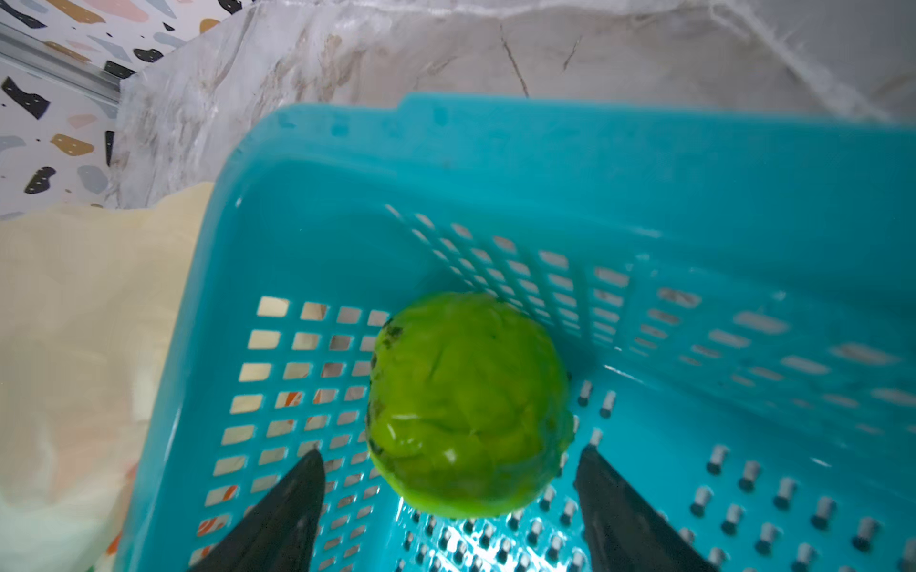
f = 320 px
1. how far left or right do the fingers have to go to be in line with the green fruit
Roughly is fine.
I'd say 6mm to the right.
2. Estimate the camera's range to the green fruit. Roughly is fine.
Maybe 87mm.
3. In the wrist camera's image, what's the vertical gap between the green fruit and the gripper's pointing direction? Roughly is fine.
You need 17mm up.
